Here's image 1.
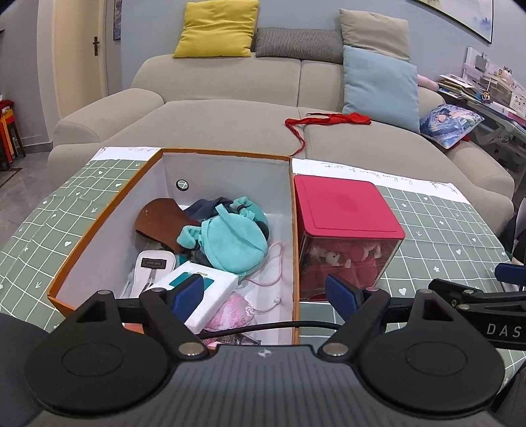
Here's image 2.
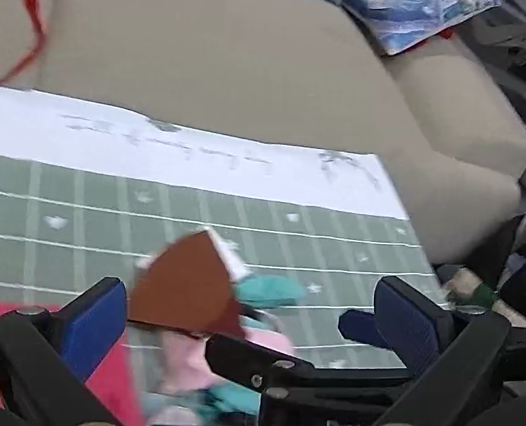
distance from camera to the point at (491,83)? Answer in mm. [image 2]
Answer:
approximately 1116 millimeters
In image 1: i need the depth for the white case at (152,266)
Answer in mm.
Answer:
approximately 271 millimeters
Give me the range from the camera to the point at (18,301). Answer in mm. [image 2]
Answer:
approximately 388 millimeters
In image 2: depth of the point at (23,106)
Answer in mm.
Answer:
approximately 518 millimeters
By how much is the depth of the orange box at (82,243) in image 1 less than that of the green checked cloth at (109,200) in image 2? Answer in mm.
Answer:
310 millimeters
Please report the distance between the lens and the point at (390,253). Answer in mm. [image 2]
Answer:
approximately 668 millimeters
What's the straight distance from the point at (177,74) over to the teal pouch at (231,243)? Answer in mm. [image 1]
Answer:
approximately 1225 millimeters
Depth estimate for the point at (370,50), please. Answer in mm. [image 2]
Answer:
approximately 1072 millimeters
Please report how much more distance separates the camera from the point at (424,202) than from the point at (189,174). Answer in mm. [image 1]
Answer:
approximately 134 millimeters
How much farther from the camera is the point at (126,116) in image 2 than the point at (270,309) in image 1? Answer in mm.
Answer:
320 millimeters
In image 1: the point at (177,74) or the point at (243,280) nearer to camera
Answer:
the point at (243,280)
